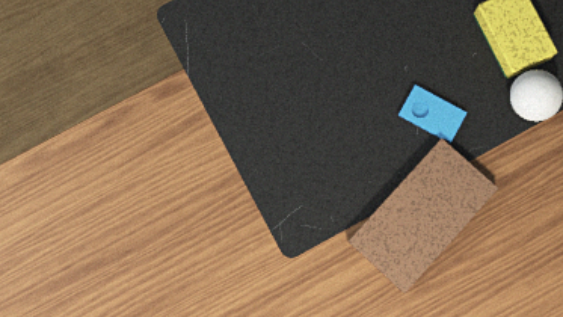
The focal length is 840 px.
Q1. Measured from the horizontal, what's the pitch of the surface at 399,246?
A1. 0 degrees

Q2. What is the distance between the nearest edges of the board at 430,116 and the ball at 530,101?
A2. 2.3 inches

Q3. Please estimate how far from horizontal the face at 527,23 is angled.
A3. 0 degrees

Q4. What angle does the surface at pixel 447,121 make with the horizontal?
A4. 0 degrees

